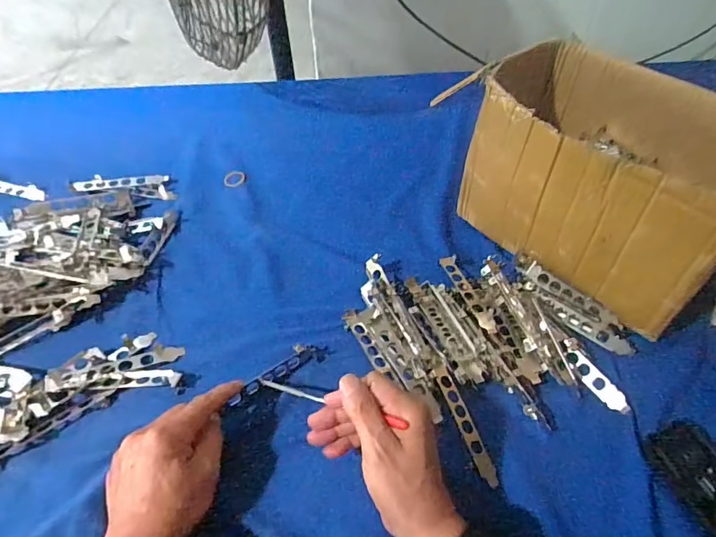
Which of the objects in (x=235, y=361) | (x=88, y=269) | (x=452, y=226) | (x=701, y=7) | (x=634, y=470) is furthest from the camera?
(x=701, y=7)

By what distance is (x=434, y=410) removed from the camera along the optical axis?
44.0 cm

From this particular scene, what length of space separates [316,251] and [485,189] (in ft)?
0.727

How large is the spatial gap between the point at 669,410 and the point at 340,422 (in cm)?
32.8

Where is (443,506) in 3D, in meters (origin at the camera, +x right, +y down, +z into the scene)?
(0.061, 0.170, 0.324)

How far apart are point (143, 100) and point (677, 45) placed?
1359 mm

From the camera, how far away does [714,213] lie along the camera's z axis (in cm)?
36.0

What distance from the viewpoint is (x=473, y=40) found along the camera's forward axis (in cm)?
108.5

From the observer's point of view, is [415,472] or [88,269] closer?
[415,472]

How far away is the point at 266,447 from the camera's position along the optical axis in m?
0.426

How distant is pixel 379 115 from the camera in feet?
2.724

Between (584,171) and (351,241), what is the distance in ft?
0.928

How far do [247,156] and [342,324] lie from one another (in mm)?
365

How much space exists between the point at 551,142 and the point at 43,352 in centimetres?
55.1

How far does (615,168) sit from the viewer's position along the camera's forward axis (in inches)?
15.78

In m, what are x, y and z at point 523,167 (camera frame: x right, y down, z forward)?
(0.177, -0.108, 0.476)

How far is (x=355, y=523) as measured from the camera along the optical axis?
373 mm

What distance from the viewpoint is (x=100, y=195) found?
660 mm

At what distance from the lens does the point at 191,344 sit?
509 millimetres

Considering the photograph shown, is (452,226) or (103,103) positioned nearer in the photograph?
(452,226)

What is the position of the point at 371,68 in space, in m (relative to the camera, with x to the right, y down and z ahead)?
(0.035, -0.495, 1.141)

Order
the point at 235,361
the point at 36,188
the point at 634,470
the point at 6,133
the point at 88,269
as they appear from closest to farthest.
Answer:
1. the point at 634,470
2. the point at 235,361
3. the point at 88,269
4. the point at 36,188
5. the point at 6,133

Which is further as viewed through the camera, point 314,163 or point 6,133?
point 6,133
